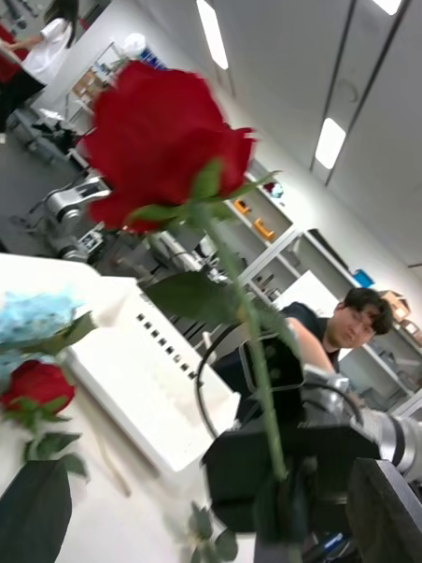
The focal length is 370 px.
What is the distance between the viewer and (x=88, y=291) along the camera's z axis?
26.19 inches

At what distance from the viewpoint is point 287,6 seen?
9.990 ft

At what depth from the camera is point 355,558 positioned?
0.960m

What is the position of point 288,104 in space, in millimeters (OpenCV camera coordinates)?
(942, -2140, 4436)

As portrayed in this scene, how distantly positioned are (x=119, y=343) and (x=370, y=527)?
757mm

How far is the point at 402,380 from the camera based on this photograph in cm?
505.7

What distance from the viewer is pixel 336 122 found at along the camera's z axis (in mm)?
3916

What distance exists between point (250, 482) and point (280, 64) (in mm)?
4383

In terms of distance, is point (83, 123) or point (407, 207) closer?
point (407, 207)

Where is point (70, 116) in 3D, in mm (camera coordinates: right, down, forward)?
(-2187, -2570, 5713)

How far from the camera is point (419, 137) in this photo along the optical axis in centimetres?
309.9

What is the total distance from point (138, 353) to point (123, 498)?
36.4 cm

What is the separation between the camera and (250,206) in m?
5.649

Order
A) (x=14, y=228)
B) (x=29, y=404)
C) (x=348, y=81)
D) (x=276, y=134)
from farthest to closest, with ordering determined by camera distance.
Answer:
1. (x=276, y=134)
2. (x=348, y=81)
3. (x=14, y=228)
4. (x=29, y=404)

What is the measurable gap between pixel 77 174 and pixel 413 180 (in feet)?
14.662

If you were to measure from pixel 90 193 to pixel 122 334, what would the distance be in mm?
1466

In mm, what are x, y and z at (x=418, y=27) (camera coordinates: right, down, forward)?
(1289, -1577, 2277)

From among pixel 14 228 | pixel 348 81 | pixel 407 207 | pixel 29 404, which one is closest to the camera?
pixel 29 404

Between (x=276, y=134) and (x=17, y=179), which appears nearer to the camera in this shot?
(x=17, y=179)

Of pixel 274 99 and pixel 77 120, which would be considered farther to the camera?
pixel 77 120

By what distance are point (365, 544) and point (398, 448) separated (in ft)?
1.239

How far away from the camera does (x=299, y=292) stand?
10.463 feet

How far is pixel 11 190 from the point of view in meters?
3.231
